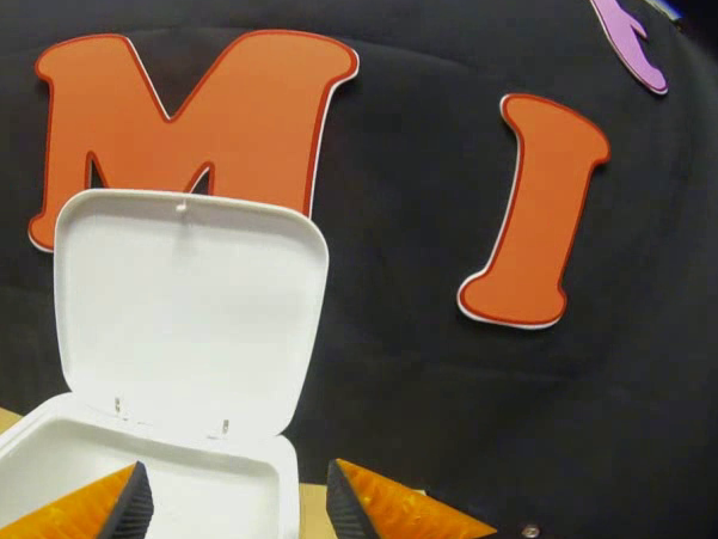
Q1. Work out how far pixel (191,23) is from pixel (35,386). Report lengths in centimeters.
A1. My estimate is 61.0 centimeters.

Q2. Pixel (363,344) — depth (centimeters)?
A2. Maybe 41.6 centimeters.

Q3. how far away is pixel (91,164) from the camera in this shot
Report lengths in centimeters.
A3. Pixel (91,164) sits about 30.1 centimeters away.

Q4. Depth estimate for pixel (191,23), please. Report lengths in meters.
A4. Estimated at 0.281 meters.

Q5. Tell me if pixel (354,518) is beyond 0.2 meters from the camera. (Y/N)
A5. N.

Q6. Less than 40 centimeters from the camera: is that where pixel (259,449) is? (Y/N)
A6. Y.

